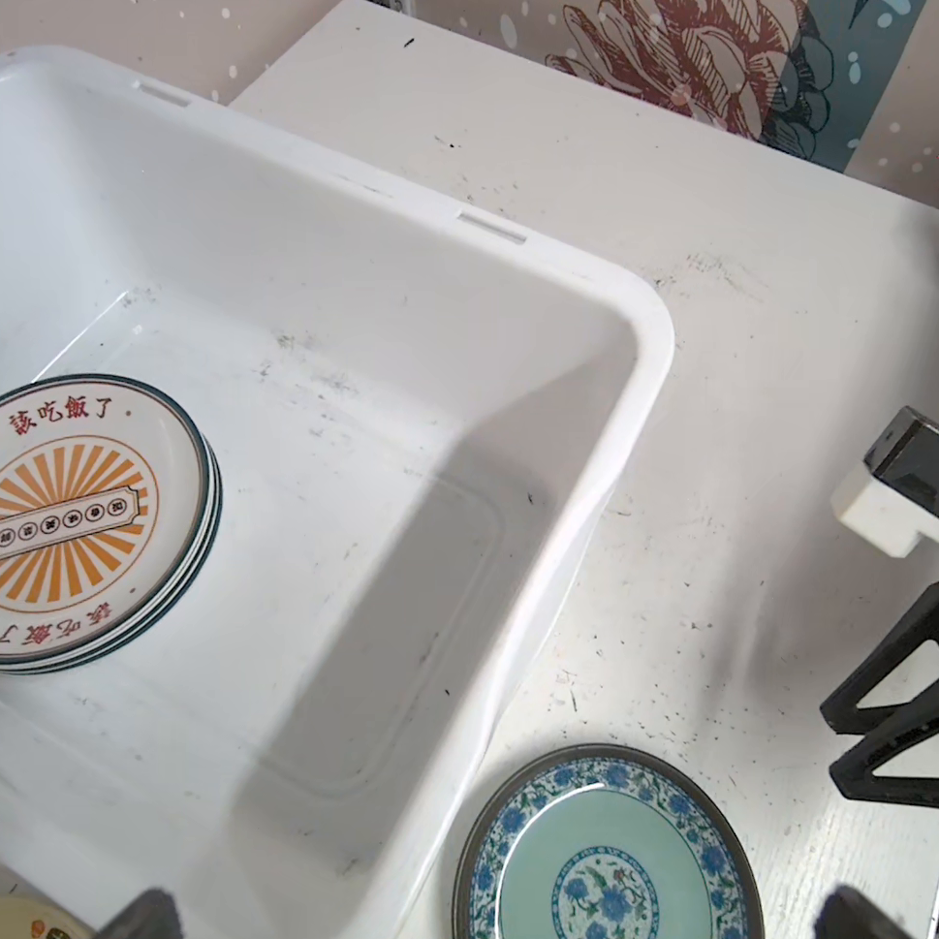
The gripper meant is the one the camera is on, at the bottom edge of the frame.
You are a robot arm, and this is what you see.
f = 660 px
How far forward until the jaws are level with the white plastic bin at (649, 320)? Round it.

It's 25 cm.

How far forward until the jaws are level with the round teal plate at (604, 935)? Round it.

It's 15 cm.

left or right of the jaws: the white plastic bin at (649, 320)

It's right for the white plastic bin at (649, 320).

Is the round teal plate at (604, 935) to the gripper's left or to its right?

The round teal plate at (604, 935)? right.

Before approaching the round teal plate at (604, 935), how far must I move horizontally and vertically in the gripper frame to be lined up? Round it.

It's 6 cm right and 22 cm down.

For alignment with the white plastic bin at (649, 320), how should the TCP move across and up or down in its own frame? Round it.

Go 8 cm right and 4 cm up.

